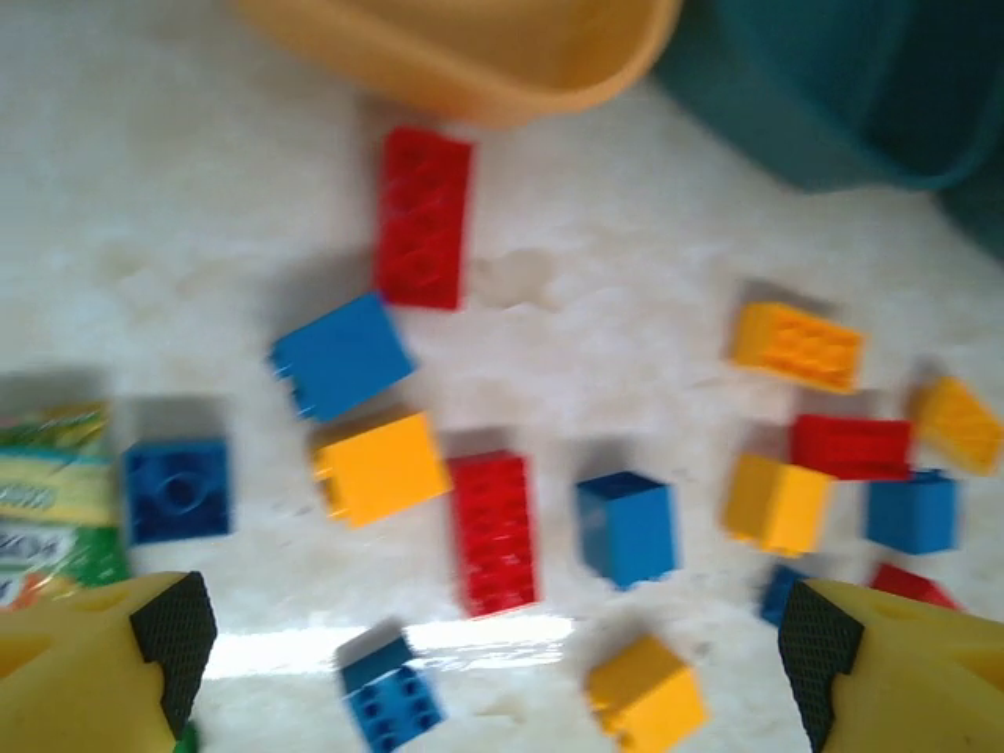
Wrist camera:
### Down or up in the picture: which way must the red lego seen at (427, 165) go to end up at the blue brick seen at (912, 516)?
Down

### Does the blue brick seen at (912, 516) lie closer to the camera than the blue lego seen at (347, 356), or farther from it?
Farther

### What 3D move in camera directions (left/right, up/down, forward/back) takes the yellow brick seen at (782, 341) to the position of the blue brick seen at (912, 516)?
Right by 8.0cm, down by 9.0cm, forward by 2.3cm

### When the yellow brick seen at (782, 341) is moved to the red lego seen at (427, 165), does it go right or left in the photo?
Left

### If the robot picked up the yellow brick seen at (782, 341), would it need to carry it left or right to reach the blue lego seen at (347, 356)?
Left

### Is a finger opening of 9cm wide enough for the blue lego seen at (347, 356)? True or false?
True

### Does the yellow brick seen at (782, 341) have a width below 2cm? True or false?
False

### Is the red lego seen at (427, 165) too wide to fit between gripper fingers that open to 5cm? True or false?
False

